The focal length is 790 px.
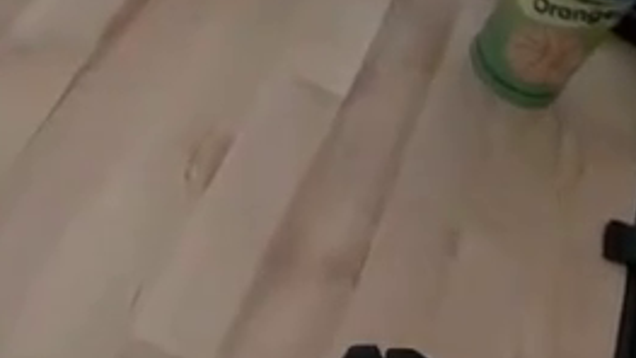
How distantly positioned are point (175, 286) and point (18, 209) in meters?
0.086

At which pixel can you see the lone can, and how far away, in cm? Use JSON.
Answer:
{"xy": [559, 8], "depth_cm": 45.8}

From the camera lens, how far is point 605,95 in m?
0.548

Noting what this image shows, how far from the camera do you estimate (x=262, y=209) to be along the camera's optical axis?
0.424m

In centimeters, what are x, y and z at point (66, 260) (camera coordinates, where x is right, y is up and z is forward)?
(-12.2, -4.0, 37.9)

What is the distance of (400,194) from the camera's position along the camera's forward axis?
0.454m

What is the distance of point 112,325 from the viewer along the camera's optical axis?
368mm

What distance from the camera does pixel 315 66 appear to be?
1.601ft

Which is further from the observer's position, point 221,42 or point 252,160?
point 221,42

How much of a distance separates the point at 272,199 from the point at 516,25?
0.187 m

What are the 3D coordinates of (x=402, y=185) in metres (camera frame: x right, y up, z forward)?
(0.049, -0.004, 0.458)

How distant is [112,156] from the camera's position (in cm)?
41.7

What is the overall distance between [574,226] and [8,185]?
324 millimetres

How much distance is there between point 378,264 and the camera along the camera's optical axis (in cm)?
42.5

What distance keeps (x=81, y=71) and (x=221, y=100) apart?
0.257 ft

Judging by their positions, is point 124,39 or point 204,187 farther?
point 124,39

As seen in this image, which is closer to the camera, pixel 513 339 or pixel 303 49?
pixel 513 339

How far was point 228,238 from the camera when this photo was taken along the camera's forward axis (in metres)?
0.409
